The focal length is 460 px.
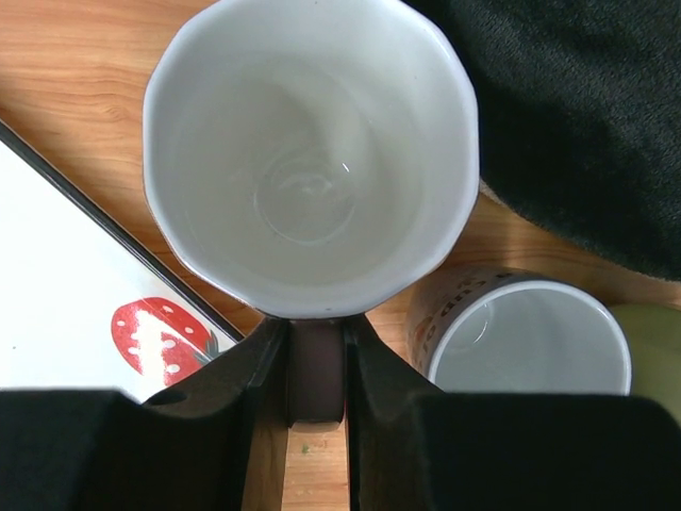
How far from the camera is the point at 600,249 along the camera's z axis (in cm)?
19.4

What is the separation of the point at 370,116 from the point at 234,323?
132 millimetres

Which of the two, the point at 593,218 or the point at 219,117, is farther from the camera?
the point at 593,218

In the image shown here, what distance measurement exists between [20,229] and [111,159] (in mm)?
53

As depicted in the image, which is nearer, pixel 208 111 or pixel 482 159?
pixel 208 111

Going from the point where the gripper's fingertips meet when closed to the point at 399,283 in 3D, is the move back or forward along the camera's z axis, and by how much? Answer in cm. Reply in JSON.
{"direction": "back", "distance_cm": 4.4}

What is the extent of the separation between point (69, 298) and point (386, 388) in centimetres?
19.6

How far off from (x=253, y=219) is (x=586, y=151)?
13.6 cm

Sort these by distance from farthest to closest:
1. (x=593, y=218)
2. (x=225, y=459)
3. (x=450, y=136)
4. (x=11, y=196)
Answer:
(x=11, y=196), (x=593, y=218), (x=450, y=136), (x=225, y=459)

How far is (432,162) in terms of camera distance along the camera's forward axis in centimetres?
11.7

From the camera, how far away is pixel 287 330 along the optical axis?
0.117 metres

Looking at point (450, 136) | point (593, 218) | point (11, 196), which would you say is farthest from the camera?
point (11, 196)

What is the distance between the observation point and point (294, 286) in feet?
0.384

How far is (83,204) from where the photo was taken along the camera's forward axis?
200mm

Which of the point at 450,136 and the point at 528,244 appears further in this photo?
the point at 528,244

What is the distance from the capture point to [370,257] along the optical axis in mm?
126

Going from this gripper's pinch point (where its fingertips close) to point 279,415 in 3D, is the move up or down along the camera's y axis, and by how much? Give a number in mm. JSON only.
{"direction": "down", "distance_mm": 20}

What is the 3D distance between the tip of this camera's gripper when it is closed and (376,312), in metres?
0.089

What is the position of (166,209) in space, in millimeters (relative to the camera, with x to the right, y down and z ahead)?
(-40, -11, 104)

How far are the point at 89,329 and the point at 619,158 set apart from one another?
24.6cm

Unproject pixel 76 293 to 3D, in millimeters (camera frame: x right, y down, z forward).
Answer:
(-127, 18, 218)

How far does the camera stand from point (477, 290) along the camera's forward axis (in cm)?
15.3

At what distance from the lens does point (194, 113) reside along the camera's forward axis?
0.114 m

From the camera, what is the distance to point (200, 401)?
0.228 feet

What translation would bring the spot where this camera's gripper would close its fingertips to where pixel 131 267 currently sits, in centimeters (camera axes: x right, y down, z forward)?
(-9.2, -1.3, 6.7)

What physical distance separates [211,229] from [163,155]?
2.2 cm

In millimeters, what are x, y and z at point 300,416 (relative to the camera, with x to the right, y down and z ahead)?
(-10, 41, 117)
